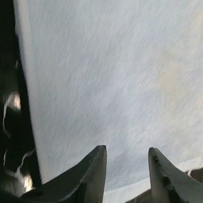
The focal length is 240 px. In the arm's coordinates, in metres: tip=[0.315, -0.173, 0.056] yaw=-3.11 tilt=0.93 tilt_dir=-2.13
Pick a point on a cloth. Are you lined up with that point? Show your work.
Cloth: pixel (147, 78)
Going straight down, the gripper lands at: (92, 141)
Gap right in the image ≈ 0.054 m
Gap up in the image ≈ 0.050 m
Image right, in the arm's axes = (cos(yaw), sin(yaw)) = (cos(-3.11), sin(-3.11)) = (-1.000, -0.032)
Image up, in the arm's axes = (-sin(yaw), cos(yaw)) = (0.032, -1.000)
Move = gap right × image right + gap up × image up = 0.054 × (-1.000, -0.032) + 0.050 × (0.032, -1.000) = (-0.052, -0.052) m
Target = tip + move = (0.315, -0.173) + (-0.052, -0.052) = (0.263, -0.225) m
Length of the move = √((-0.052)² + (-0.052)²) = 0.074 m
Lined up (within 0.02 m)? 0.074 ≥ 0.02, so no
